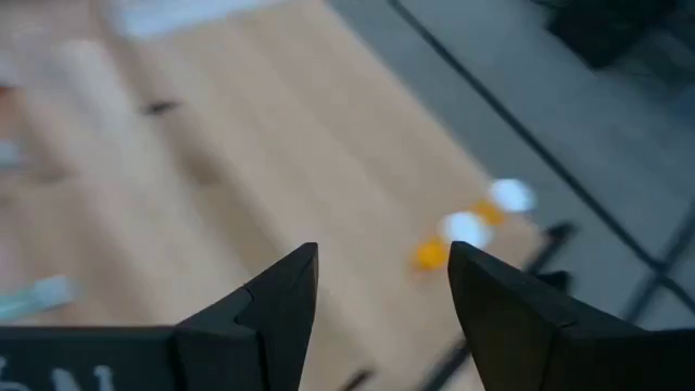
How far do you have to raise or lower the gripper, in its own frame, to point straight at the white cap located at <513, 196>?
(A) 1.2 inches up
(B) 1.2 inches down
(B) 1.2 inches down
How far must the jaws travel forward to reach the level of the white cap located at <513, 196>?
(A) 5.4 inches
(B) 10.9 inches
(A) 5.4 inches
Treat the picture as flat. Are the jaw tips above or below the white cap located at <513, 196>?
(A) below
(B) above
(A) below
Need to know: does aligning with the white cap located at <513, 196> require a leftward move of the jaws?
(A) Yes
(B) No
(B) No
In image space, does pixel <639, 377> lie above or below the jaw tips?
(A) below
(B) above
(A) below
